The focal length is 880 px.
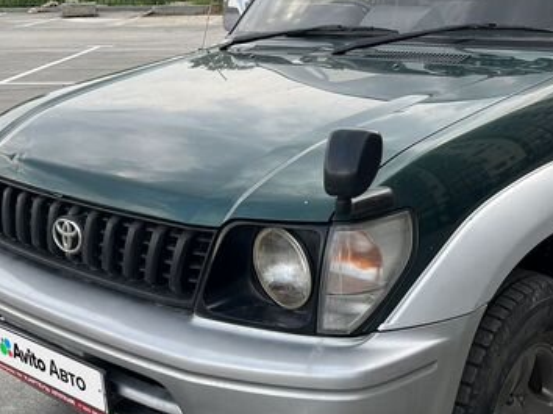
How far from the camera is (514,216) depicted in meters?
2.10

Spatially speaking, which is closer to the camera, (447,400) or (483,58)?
(447,400)

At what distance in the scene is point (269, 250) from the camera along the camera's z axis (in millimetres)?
2008

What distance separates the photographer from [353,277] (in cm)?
193

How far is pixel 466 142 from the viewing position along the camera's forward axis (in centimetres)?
209

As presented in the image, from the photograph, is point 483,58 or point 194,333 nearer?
point 194,333

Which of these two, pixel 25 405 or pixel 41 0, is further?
pixel 41 0

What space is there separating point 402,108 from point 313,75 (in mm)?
523

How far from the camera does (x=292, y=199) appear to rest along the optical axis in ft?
6.42

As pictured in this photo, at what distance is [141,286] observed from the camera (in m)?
2.18

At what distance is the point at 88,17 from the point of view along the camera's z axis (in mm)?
24475

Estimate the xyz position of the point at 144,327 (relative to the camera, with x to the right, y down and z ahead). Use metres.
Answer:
(-0.31, 0.28, 2.09)

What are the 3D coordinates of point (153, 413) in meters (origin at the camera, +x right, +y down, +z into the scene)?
(-0.30, 0.50, 2.21)

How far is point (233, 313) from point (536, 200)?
31.3 inches

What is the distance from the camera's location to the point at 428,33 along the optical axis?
2998 millimetres

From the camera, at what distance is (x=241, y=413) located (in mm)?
1927

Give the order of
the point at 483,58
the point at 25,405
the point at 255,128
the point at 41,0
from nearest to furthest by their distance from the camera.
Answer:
the point at 255,128 → the point at 483,58 → the point at 25,405 → the point at 41,0

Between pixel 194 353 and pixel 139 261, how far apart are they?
0.32 m

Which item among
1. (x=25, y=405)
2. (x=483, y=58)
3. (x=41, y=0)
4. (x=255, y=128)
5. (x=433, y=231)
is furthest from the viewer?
(x=41, y=0)

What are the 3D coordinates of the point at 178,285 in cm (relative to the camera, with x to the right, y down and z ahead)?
(-23, 18, 209)

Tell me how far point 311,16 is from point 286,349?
5.99ft

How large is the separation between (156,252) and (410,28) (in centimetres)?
143

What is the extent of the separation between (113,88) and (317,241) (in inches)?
51.9
